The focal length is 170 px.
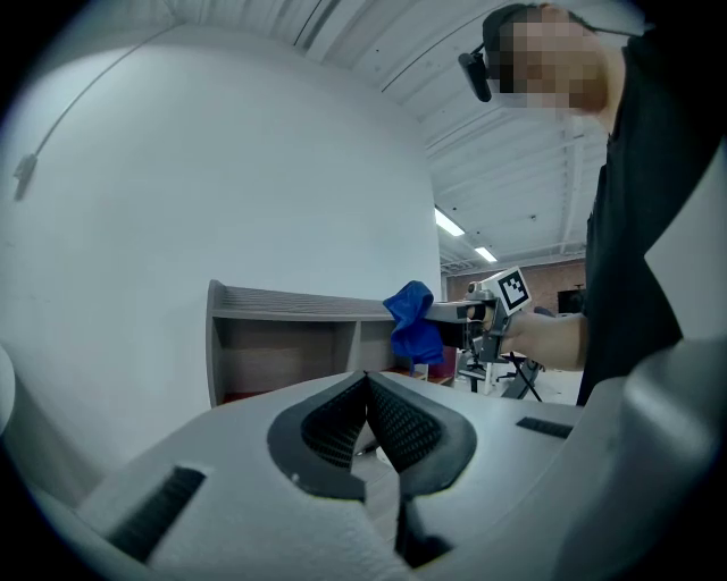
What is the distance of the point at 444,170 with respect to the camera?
172.4 cm

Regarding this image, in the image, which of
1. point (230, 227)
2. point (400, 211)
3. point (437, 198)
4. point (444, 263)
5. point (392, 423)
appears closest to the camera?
point (392, 423)

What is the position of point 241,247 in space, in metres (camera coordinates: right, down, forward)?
(-0.320, -0.104, 0.385)

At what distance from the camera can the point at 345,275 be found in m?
0.568

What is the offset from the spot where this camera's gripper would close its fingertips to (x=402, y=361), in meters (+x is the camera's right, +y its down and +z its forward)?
(0.147, 0.246, 0.544)

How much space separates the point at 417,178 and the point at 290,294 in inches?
39.52

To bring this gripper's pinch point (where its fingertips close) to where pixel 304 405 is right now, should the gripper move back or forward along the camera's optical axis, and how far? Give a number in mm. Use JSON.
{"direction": "back", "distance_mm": 42}

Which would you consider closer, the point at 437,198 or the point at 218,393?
the point at 218,393

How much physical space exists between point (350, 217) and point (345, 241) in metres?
0.101

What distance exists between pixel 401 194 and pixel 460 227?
1967mm

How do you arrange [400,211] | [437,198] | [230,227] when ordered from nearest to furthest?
[230,227] < [400,211] < [437,198]

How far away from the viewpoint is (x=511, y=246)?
344.9cm

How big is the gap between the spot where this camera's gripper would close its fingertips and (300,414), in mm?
61

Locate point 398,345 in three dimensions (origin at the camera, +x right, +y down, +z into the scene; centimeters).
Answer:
(5.8, 10.0, 28.4)

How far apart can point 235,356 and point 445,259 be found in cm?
515.8

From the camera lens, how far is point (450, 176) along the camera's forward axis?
1797 mm

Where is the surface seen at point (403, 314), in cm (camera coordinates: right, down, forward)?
(6.3, 4.4, 26.8)

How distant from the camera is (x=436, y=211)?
1882 millimetres

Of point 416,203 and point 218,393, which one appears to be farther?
point 416,203

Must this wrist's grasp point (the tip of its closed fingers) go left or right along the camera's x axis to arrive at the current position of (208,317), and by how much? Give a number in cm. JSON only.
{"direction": "left", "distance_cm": 27.4}

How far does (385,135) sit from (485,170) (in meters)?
1.521

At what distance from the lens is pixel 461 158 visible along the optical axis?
149.5 centimetres

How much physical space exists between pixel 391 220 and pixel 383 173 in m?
0.262

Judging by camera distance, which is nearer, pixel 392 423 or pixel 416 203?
pixel 392 423

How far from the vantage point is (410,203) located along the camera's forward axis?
2.777ft

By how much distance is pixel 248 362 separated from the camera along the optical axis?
0.362 metres

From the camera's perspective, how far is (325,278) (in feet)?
1.713
